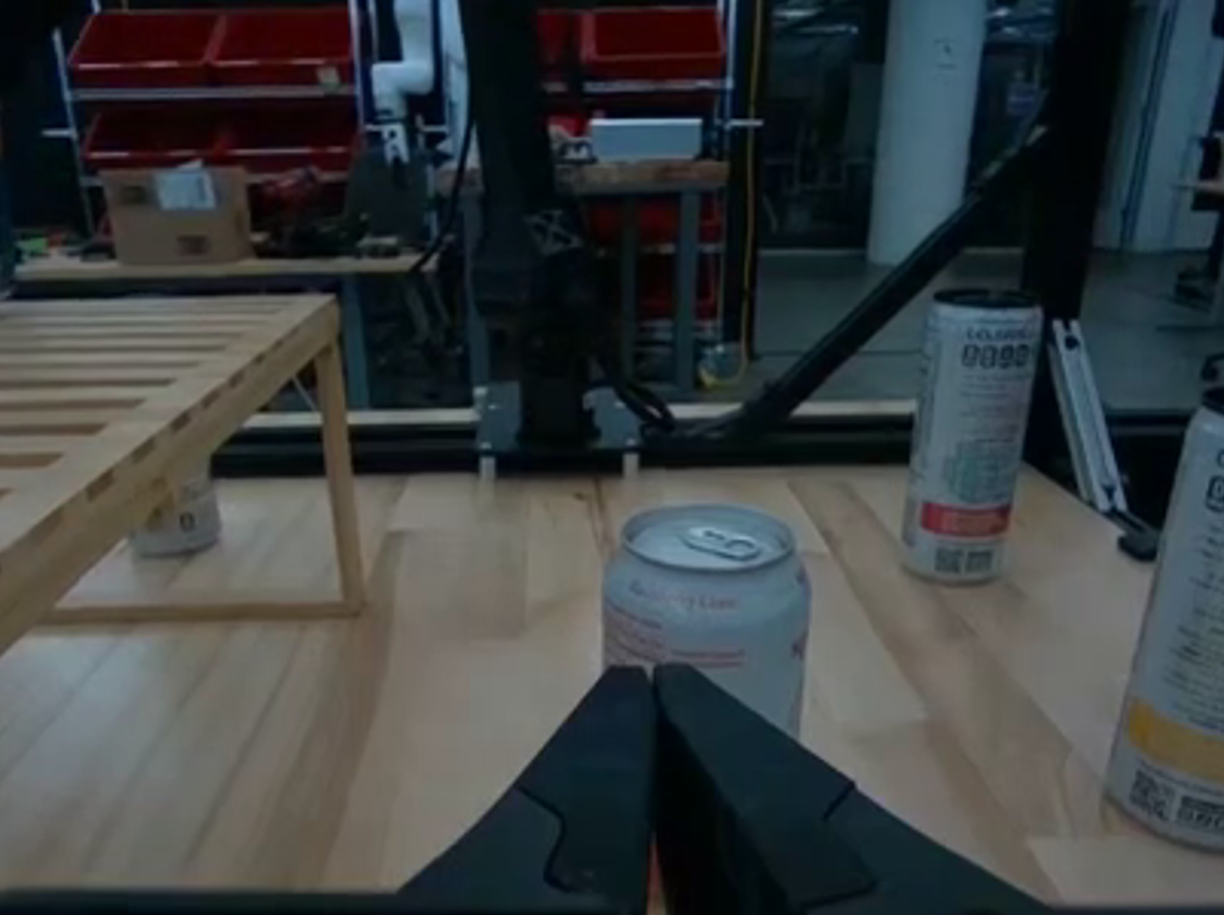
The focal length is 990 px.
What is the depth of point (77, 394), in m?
0.30
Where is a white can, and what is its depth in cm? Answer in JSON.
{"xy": [706, 590], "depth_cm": 28.5}
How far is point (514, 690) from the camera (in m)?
0.46
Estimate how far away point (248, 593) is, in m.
0.55
